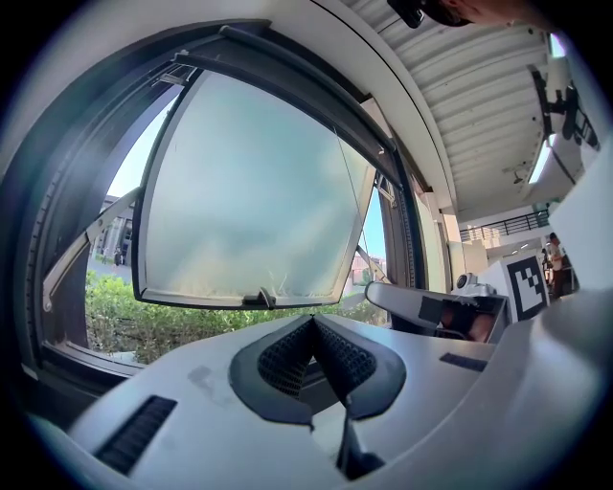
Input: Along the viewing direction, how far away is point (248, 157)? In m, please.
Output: Its depth is about 0.383 m.
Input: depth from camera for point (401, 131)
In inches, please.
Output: Depth: 40.3 in.
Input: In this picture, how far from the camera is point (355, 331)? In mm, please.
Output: I'd say 78 mm.
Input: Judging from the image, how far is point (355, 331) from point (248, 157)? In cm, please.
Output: Approximately 48.9 cm.
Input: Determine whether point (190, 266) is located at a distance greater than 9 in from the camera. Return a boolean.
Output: true
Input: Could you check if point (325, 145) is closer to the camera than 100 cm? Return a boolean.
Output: true
